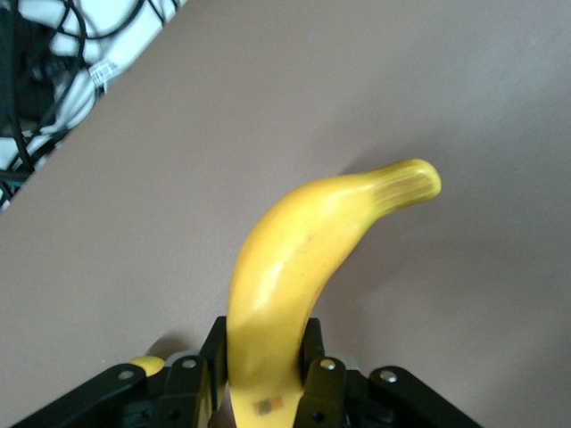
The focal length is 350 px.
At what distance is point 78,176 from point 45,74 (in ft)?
0.309

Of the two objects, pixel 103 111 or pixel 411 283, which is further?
pixel 103 111

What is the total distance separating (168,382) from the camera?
0.346 ft

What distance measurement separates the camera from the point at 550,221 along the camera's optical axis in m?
0.198

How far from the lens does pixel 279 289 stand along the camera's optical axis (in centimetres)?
12.8

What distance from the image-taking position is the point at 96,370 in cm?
26.1

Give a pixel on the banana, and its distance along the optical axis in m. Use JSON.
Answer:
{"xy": [303, 259], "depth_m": 0.128}

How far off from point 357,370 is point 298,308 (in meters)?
0.030

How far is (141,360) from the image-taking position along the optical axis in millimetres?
222

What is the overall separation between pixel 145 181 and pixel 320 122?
0.436 ft

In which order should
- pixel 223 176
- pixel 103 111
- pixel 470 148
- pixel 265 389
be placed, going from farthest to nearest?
pixel 103 111 → pixel 223 176 → pixel 470 148 → pixel 265 389

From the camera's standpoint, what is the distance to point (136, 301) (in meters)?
0.254

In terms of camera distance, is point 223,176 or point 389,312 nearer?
point 389,312

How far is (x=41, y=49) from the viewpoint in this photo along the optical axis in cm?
28.0

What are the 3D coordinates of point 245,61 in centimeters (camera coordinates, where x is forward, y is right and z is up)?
(23.6, -2.9, 10.8)

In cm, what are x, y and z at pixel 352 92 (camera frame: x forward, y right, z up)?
(22.1, 4.1, 8.0)

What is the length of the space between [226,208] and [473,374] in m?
0.187

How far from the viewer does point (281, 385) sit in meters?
0.132
